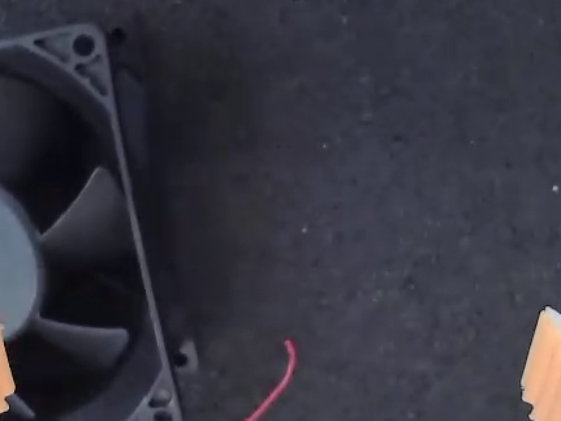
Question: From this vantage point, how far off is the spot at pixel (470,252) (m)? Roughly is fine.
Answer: 0.18 m.

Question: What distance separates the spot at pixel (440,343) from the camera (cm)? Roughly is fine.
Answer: 19 cm.

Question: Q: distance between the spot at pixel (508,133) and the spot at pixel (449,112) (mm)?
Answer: 16 mm.

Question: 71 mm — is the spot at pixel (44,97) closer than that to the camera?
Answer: No.

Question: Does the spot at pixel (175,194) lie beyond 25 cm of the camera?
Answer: No.

